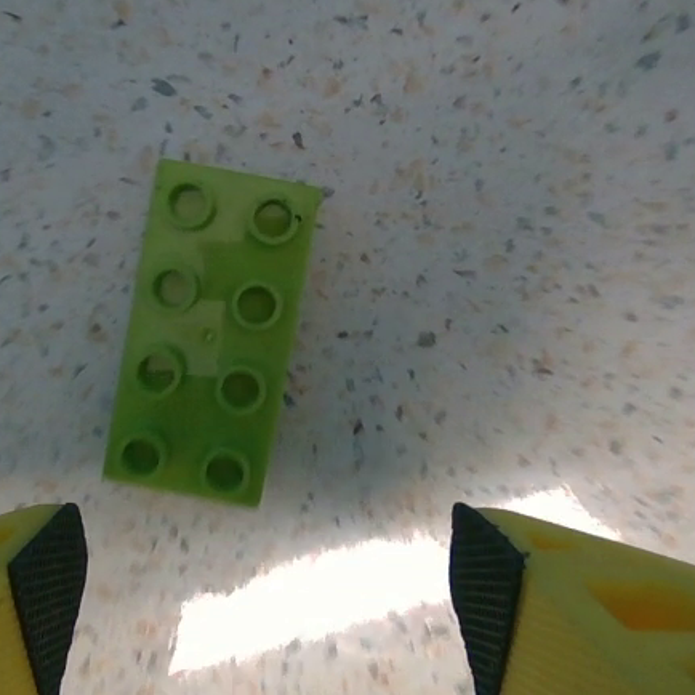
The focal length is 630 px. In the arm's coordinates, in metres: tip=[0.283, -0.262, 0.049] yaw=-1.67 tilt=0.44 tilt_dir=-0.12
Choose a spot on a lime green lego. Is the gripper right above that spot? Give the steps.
Lime green lego: at (215, 335)
Going straight down, the gripper lands at: (266, 483)
Gap right in the picture ≈ -0.010 m
Gap up in the picture ≈ 0.029 m
Picture right, in the arm's axes = (cos(yaw), sin(yaw)) = (cos(-1.67), sin(-1.67)) = (-0.099, -0.995)
Picture up, in the arm's axes = (-sin(yaw), cos(yaw)) = (0.995, -0.099)
Move = gap right × picture right + gap up × picture up = -0.010 × (-0.099, -0.995) + 0.029 × (0.995, -0.099) = (0.030, 0.007) m
Goal = tip + move = (0.283, -0.262) + (0.030, 0.007) = (0.313, -0.255) m
Length of the move = √(0.030² + 0.007²) = 0.031 m
Lined up (within 0.02 m)? 0.031 ≥ 0.02, so no
